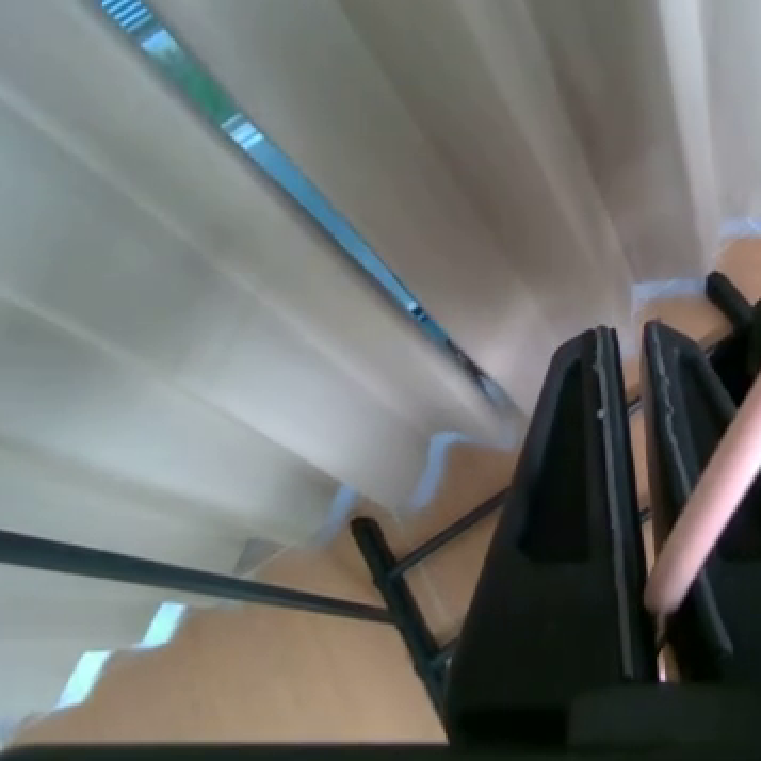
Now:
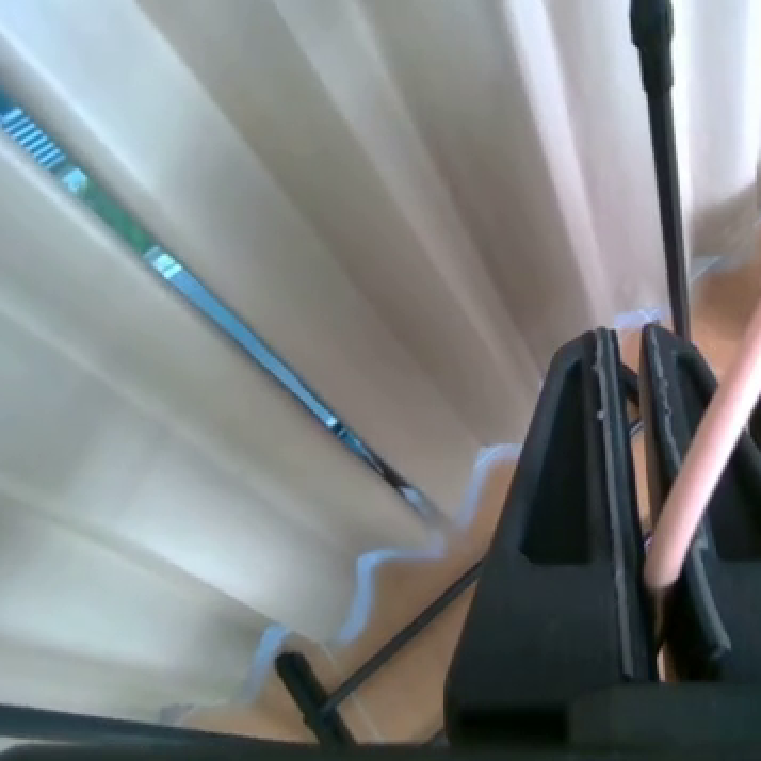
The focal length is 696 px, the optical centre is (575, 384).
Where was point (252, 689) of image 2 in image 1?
[326, 536]
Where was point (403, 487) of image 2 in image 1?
[481, 376]
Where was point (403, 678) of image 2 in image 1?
[465, 558]
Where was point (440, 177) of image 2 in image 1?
[542, 50]
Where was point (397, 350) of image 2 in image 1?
[483, 236]
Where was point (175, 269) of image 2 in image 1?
[256, 139]
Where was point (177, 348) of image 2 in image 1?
[259, 220]
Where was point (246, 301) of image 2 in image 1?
[327, 176]
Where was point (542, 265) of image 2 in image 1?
[645, 156]
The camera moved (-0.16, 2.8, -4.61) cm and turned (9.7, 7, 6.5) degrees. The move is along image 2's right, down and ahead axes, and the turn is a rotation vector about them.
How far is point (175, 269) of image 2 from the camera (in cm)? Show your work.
Match in image 1: (256, 139)
Lens distortion: small
Corrected for the turn = (256, 139) rotated by (-9.7, -7, -6.5) degrees = (142, 296)
Parallax in x = 142 - 175 = -33 px
Pixels from centre = 142 - 575 = -433 px
Depth = (focal length * move right - pixels from centre * move ahead) / parallax = (696 * (-0.16) - (-433) * (-4.61)) / (-33) = (-111.36 - 1996.13) / (-33) = -2107.49 / (-33) = 63.9 cm
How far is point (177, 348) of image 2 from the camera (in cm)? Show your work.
Match in image 1: (259, 220)
Lens distortion: small
Corrected for the turn = (259, 220) rotated by (-9.7, -7, -6.5) degrees = (147, 377)
Parallax in x = 147 - 177 = -30 px
Pixels from centre = 147 - 575 = -428 px
Depth = (focal length * move right - pixels from centre * move ahead) / parallax = (696 * (-0.16) - (-428) * (-4.61)) / (-30) = (-111.36 - 1973.08) / (-30) = -2084.44 / (-30) = 69.5 cm
